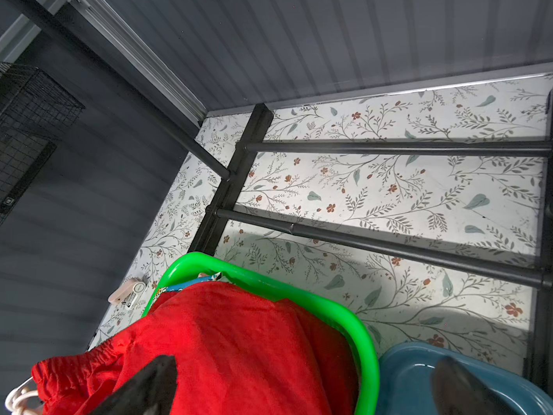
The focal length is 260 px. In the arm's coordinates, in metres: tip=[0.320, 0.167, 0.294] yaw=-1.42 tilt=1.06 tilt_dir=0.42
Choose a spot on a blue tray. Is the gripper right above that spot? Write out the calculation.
Blue tray: pixel (406, 388)
Going straight down, the gripper lands at: (409, 384)
Error right in the image ≈ -0.005 m
Error up in the image ≈ -0.003 m
Image right, in the arm's axes = (cos(yaw), sin(yaw)) = (cos(-1.42), sin(-1.42)) = (0.150, -0.989)
Image up, in the arm's axes = (-sin(yaw), cos(yaw)) = (0.989, 0.150)
Move = error right · image right + error up · image up = -0.005 · (0.150, -0.989) + (-0.003) · (0.989, 0.150) = (-0.004, 0.004) m
Target = tip + move = (0.320, 0.167) + (-0.004, 0.004) = (0.316, 0.171) m
Length of the move = √((-0.004)² + 0.004²) = 0.006 m
Lined up (within 0.02 m)? 0.006 < 0.02, so yes
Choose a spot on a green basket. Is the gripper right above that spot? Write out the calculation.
Green basket: pixel (365, 376)
Going straight down, the gripper lands at: (409, 384)
Error right in the image ≈ -0.028 m
Error up in the image ≈ 0.005 m
Image right, in the arm's axes = (cos(yaw), sin(yaw)) = (cos(-1.42), sin(-1.42)) = (0.150, -0.989)
Image up, in the arm's axes = (-sin(yaw), cos(yaw)) = (0.989, 0.150)
Move = error right · image right + error up · image up = -0.028 · (0.150, -0.989) + 0.005 · (0.989, 0.150) = (0.001, 0.028) m
Target = tip + move = (0.320, 0.167) + (0.001, 0.028) = (0.321, 0.195) m
Length of the move = √(0.001² + 0.028²) = 0.028 m
Lined up (within 0.02 m)? 0.028 ≥ 0.02, so no
